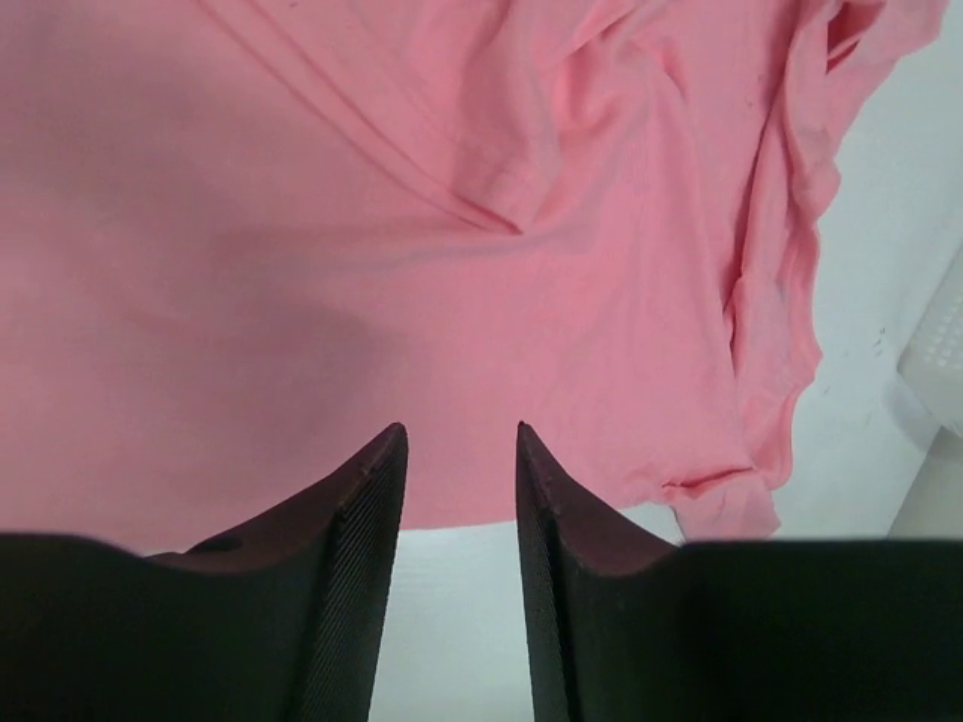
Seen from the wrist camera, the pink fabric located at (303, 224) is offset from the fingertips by 5.6 centimeters to the left.
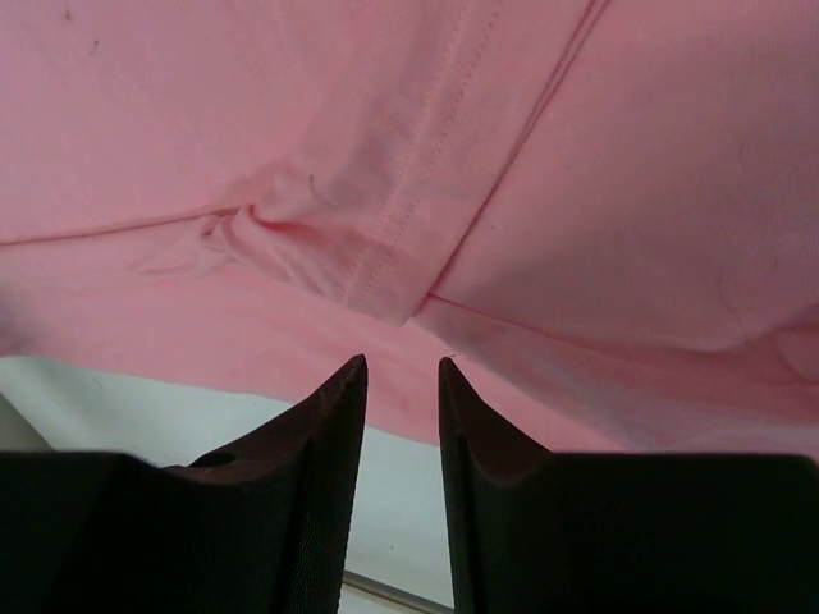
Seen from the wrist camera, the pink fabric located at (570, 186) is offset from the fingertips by 4.3 centimeters to the right.
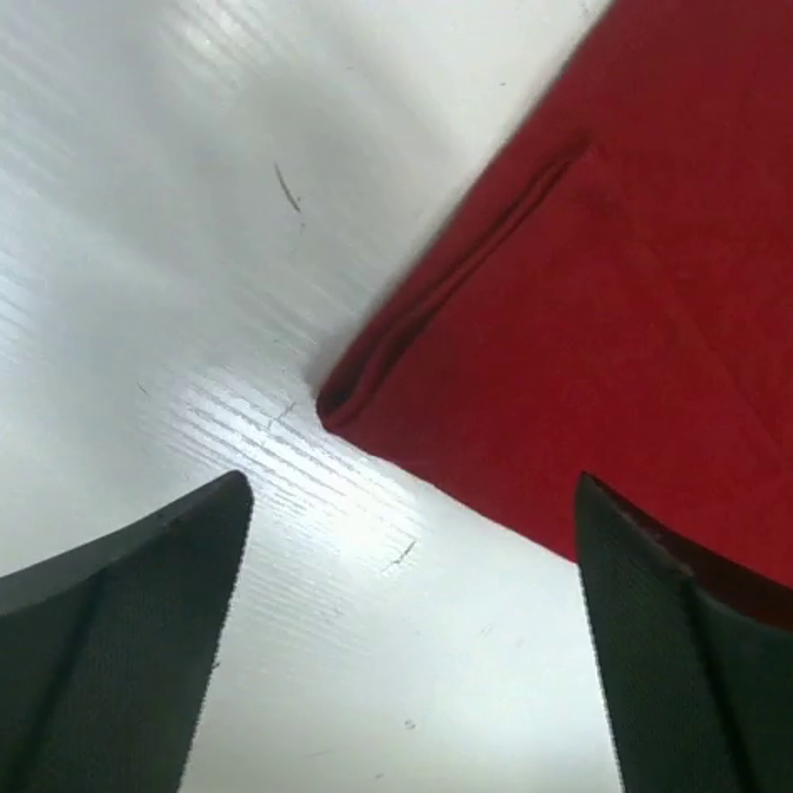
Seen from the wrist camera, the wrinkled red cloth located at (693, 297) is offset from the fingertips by 10.2 centimeters to the right.
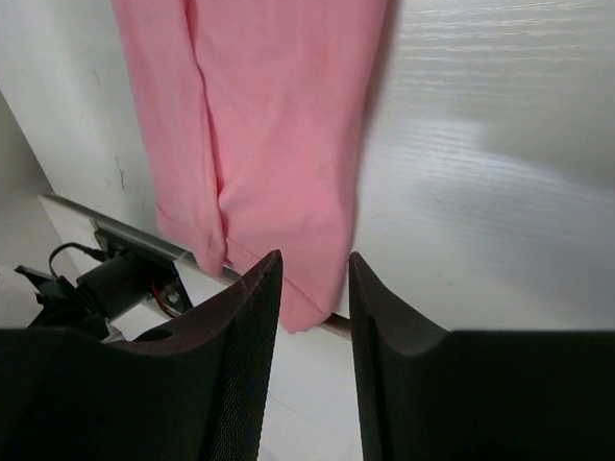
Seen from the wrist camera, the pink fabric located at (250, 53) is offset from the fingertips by 3.8 centimeters to the left.
